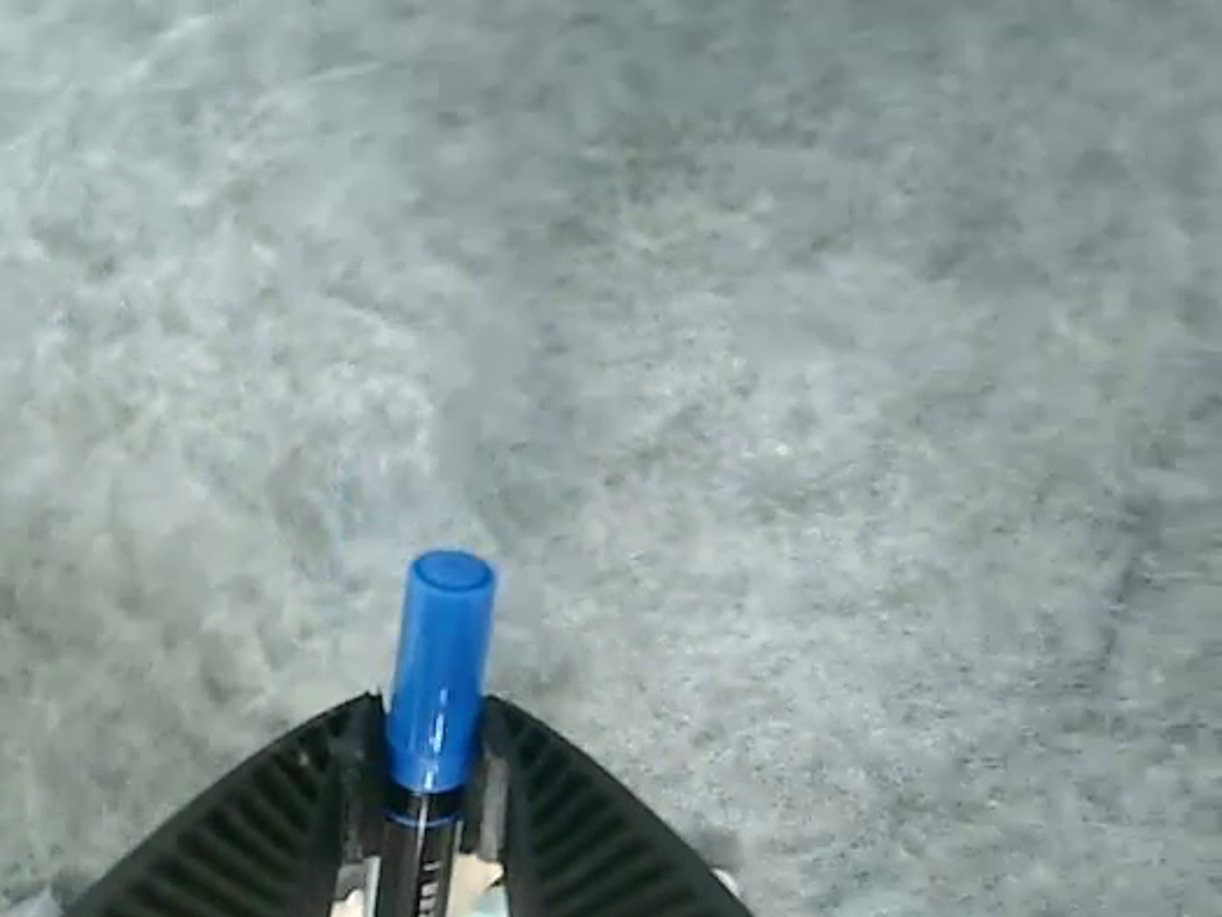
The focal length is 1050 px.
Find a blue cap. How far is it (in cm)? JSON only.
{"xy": [441, 638], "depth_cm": 11.9}
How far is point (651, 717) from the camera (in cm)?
20.7
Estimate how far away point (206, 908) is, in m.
0.094
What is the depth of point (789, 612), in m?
0.198
